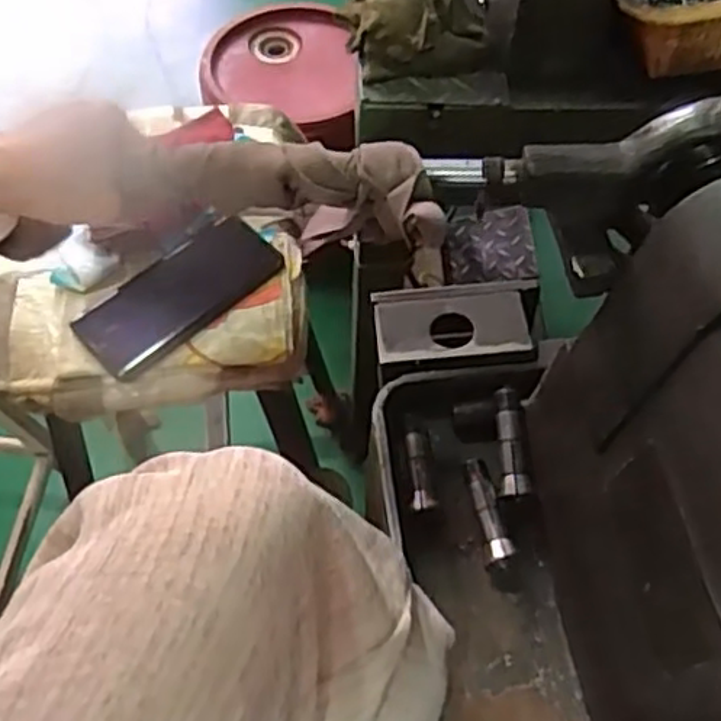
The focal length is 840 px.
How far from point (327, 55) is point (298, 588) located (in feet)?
3.852

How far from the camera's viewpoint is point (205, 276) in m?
0.680

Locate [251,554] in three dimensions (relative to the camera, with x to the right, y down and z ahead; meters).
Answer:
(-0.041, 0.072, 0.324)

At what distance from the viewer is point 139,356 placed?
0.639 metres

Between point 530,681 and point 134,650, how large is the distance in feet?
1.000

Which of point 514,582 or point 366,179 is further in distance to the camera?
point 514,582

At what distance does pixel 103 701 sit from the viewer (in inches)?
11.87

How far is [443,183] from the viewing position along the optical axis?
44.4 cm

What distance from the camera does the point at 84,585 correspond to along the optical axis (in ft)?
1.075

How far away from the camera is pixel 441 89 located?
2.493 feet

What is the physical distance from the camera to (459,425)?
0.609m

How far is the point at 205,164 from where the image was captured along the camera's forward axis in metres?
0.437

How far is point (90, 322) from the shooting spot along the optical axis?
65.8cm

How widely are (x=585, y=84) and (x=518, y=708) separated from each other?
55.0 centimetres

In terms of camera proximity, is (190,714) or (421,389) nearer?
(190,714)

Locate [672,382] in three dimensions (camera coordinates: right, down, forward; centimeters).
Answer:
(14.8, 0.9, 39.9)

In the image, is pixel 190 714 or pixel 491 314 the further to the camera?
pixel 491 314

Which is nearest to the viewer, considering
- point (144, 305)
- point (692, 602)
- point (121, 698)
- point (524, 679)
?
point (121, 698)

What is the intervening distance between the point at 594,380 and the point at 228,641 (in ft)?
0.856

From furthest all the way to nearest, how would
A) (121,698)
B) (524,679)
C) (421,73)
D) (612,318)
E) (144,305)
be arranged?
(421,73) → (144,305) → (524,679) → (612,318) → (121,698)

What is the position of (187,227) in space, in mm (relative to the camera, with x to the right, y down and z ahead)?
(-143, -111, 687)

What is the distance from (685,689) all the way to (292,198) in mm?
308

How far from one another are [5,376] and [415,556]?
1.131 ft
